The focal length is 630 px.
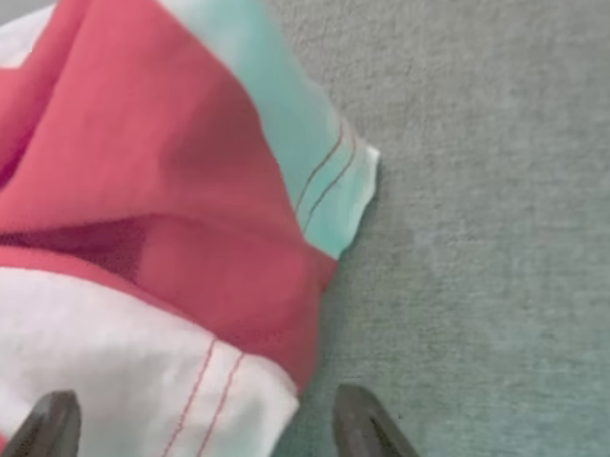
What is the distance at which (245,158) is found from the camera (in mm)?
112

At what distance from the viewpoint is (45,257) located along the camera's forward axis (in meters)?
0.118

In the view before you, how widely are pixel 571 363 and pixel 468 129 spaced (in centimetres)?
5.8

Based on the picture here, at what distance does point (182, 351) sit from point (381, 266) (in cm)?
5.8

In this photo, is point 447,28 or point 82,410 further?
point 447,28

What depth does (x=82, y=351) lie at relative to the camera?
0.099 m

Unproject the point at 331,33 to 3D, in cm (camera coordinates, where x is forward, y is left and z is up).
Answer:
(18.9, -0.6, 5.2)

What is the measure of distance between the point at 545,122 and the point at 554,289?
39 millimetres

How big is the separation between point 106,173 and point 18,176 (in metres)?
0.028

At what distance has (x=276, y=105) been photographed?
0.394 feet

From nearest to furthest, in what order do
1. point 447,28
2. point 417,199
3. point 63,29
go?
point 63,29 → point 417,199 → point 447,28

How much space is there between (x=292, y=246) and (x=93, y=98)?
1.67 inches

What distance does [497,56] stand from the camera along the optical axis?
0.532 ft

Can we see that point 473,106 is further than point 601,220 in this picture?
Yes

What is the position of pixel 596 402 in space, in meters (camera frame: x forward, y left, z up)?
(0.116, -0.051, -0.031)

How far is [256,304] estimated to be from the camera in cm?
11.7

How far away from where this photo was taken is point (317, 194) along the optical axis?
14.3 centimetres

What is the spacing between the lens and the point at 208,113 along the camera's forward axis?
105 mm

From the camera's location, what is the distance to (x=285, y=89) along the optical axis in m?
0.121

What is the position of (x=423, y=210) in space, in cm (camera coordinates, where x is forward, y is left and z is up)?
(14.8, -2.5, 0.3)

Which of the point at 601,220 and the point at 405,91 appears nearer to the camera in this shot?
the point at 601,220

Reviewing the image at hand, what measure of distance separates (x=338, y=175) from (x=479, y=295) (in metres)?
0.039

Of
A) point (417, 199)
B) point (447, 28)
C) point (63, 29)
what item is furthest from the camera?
point (447, 28)
